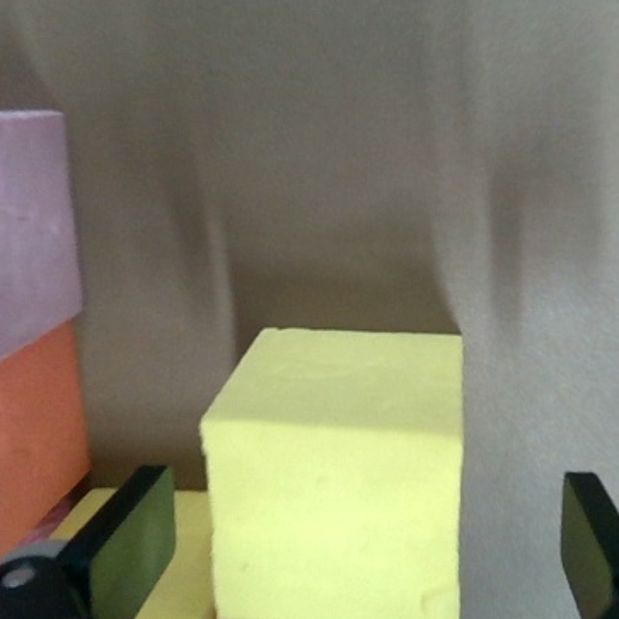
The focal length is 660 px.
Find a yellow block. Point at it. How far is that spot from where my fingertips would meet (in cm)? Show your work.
Where the fingertips would meet: pixel (369, 506), depth ~ 16.4 cm
Yellow block: pixel (331, 435), depth ~ 14.7 cm
Forward = object depth - fingertip depth = 14.7 - 16.4 = -1.7 cm
Right of the fingertips ~ -0.7 cm
Down from the fingertips ~ -2.2 cm
Distance = sqrt(forward**2 + right**2 + down**2) = sqrt((-1.7)**2 + (-0.7)**2 + (-2.2)**2) = 2.9 cm
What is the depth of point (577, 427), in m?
0.213
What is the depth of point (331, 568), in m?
0.157
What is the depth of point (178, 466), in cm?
22.5
